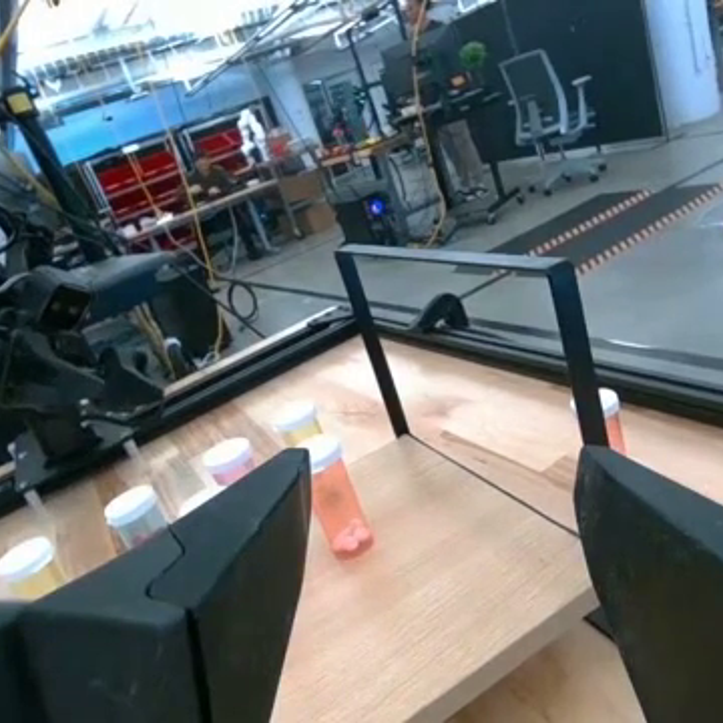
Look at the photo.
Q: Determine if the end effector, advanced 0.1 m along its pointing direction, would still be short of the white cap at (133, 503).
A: Yes.
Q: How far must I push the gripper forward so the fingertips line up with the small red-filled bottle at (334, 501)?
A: 0.204 m.
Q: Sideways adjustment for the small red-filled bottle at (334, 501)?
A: Left by 0.033 m.
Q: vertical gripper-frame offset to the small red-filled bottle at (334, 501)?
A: Down by 0.137 m.
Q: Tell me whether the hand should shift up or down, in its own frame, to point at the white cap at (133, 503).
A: Down.
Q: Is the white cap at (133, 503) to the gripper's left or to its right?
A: Left.
